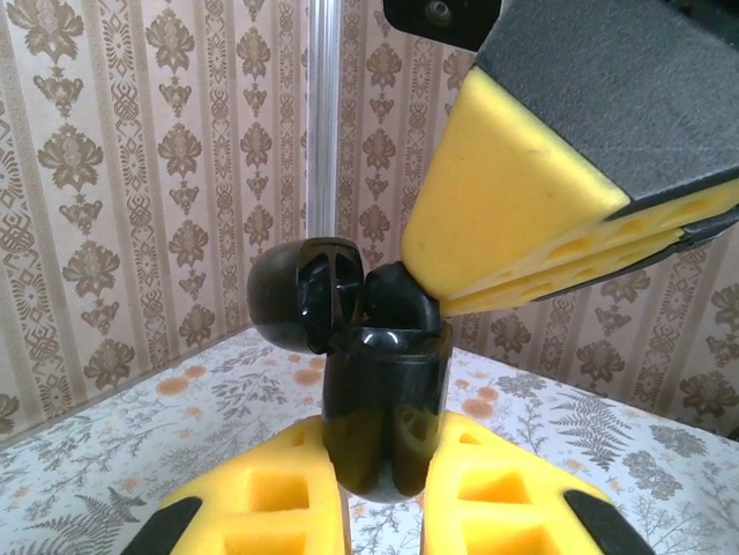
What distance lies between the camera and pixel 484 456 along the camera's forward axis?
0.071 m

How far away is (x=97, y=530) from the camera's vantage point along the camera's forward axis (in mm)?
401

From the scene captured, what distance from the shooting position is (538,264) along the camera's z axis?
0.259 ft

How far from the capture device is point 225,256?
28.99 inches

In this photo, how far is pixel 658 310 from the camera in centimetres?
62.5

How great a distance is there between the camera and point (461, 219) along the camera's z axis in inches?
3.14

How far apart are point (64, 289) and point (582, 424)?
66.6 centimetres

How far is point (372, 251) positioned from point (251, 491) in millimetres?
803

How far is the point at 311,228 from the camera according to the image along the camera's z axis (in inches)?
35.20

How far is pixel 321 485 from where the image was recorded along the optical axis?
6.4cm

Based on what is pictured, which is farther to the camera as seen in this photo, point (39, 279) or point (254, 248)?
point (254, 248)

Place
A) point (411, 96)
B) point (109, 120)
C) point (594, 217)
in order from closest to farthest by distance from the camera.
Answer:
point (594, 217) → point (109, 120) → point (411, 96)

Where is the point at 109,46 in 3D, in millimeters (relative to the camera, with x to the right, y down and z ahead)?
(-305, -267, 514)

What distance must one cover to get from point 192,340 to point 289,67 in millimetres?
478

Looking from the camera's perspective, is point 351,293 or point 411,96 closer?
point 351,293

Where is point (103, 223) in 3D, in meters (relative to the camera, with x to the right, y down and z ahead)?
(-0.337, -0.068, 0.556)

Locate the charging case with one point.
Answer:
(387,399)

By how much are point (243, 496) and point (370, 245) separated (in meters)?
0.806
